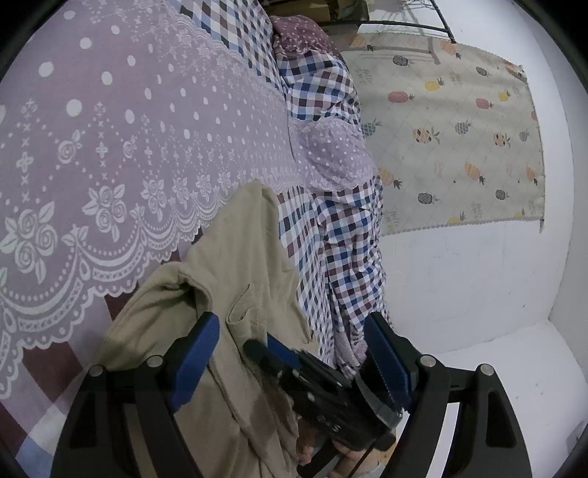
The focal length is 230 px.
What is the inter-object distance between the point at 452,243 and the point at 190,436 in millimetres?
1476

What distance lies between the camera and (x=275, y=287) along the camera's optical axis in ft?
1.021

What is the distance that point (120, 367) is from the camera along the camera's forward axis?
0.225 feet

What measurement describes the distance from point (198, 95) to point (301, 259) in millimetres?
375

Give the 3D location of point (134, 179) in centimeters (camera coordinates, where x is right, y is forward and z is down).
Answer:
(-8.3, 9.5, -4.0)

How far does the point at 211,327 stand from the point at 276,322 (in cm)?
20.4

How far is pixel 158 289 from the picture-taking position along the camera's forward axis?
10.0 cm

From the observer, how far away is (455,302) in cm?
123.7

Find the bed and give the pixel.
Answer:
(110, 121)

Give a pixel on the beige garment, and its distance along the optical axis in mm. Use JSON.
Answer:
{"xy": [235, 279], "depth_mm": 204}

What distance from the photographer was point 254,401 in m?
0.173

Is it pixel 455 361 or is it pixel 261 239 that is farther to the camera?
pixel 455 361

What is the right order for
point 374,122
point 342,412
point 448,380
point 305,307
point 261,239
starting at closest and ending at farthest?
point 448,380
point 342,412
point 261,239
point 305,307
point 374,122

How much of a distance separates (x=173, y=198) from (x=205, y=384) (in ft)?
0.421

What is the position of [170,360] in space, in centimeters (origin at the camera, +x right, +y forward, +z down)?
(-4.9, 7.7, 4.4)

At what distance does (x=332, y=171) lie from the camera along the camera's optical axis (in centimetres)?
62.4

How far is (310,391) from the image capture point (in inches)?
6.04

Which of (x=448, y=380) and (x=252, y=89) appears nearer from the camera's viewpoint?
(x=448, y=380)

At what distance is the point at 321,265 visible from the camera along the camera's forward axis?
2.424ft
